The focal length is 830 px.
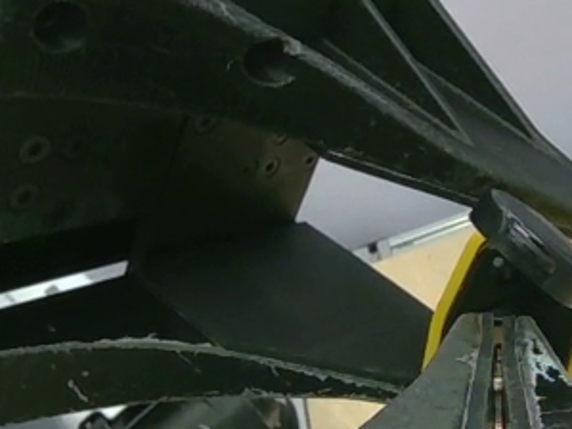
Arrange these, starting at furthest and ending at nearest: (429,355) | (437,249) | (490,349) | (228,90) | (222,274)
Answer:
(437,249)
(222,274)
(429,355)
(228,90)
(490,349)

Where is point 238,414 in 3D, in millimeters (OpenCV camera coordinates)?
(-22, 101, 444)

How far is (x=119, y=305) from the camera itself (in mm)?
181

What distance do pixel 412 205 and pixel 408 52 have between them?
576 millimetres

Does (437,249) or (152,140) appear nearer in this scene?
(152,140)

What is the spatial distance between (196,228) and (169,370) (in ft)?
0.120

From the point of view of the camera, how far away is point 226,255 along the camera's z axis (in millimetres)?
204

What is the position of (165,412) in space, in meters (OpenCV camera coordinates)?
(-0.057, 0.098, 0.445)

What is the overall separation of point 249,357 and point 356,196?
56.9cm

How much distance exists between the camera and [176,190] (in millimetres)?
189

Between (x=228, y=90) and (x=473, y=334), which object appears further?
(x=228, y=90)

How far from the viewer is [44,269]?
18.5cm

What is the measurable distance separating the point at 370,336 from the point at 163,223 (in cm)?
5.1

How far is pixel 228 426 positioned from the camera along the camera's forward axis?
0.442 metres

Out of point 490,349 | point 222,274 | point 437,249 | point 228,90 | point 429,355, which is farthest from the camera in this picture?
point 437,249

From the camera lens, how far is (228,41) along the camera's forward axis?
5.61 inches

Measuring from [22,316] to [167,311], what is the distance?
2.6 centimetres

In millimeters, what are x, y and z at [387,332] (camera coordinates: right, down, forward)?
(23, 27, 193)

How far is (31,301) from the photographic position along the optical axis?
0.178 m

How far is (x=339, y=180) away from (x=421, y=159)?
1.898 feet

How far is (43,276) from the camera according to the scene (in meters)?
0.185

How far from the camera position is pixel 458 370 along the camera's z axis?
109 mm

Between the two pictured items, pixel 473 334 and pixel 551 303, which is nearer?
pixel 473 334
